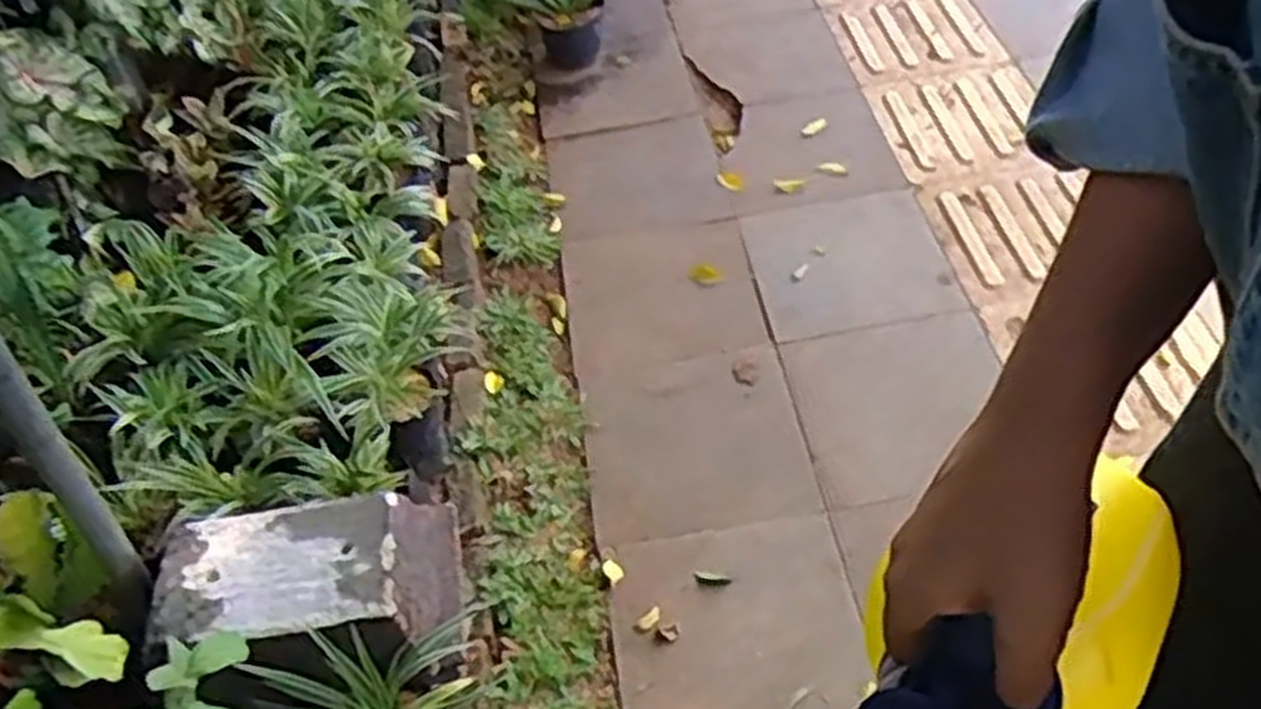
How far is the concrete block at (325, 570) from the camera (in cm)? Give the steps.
Edges: (156, 580), (463, 570)
Real span ≈ 32.6 cm
Apparent span = sqrt((463 - 156)^2 + (580 - 570)^2) = 307 px
Focal length ≈ 1030 px
Depth = focal length * real span / apparent span = 1030 * 32.6 / 307 = 109.4 cm
